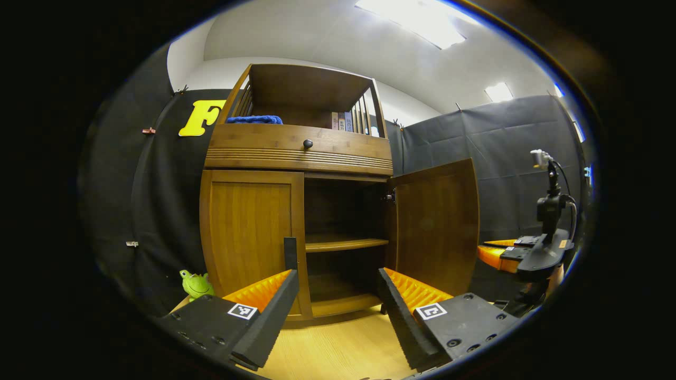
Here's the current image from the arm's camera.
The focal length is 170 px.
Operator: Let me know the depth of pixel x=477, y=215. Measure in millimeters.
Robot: approximately 257 mm
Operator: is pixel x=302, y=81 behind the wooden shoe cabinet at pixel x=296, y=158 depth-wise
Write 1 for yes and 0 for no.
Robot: 1
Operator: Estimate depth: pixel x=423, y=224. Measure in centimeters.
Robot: approximately 39.0 cm
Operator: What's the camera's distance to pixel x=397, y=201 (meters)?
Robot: approximately 0.486 m
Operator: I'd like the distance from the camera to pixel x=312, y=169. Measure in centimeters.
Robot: approximately 44.4 cm
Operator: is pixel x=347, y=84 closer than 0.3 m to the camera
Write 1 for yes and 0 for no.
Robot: 0
